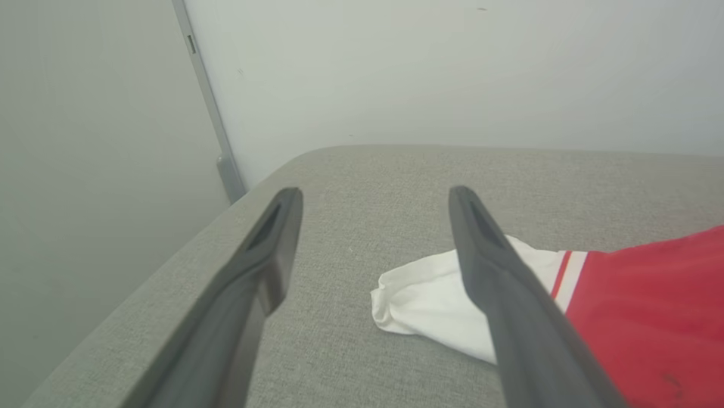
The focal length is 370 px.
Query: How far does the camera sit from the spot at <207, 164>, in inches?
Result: 35.6 in
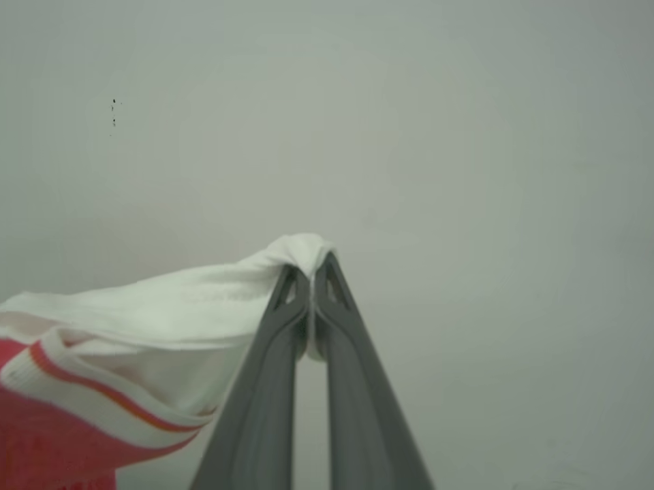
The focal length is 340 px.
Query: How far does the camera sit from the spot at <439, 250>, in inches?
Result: 16.0 in
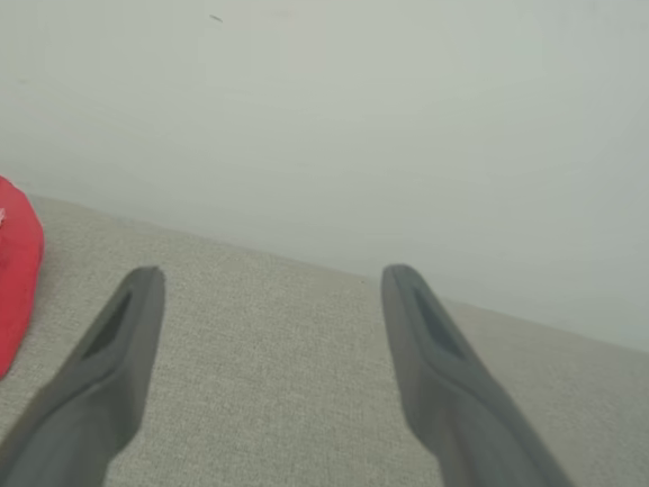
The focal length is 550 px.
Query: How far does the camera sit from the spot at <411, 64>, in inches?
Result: 23.3 in
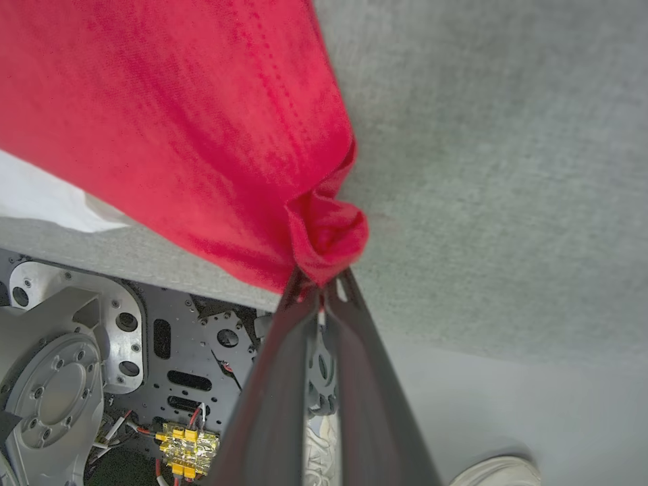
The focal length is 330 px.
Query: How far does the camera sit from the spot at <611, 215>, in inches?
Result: 4.0 in
